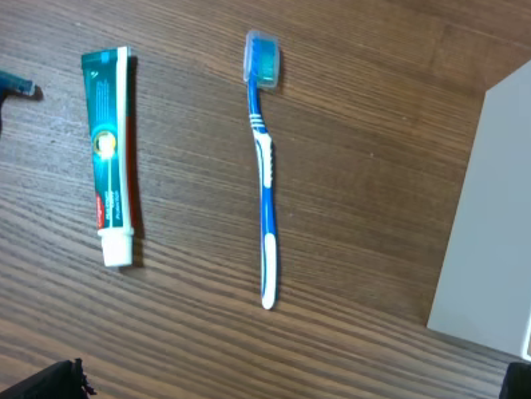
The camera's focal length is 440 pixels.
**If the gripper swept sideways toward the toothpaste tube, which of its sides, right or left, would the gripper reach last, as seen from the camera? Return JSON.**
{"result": "left"}

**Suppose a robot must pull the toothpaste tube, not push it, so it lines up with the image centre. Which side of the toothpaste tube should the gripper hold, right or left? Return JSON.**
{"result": "right"}

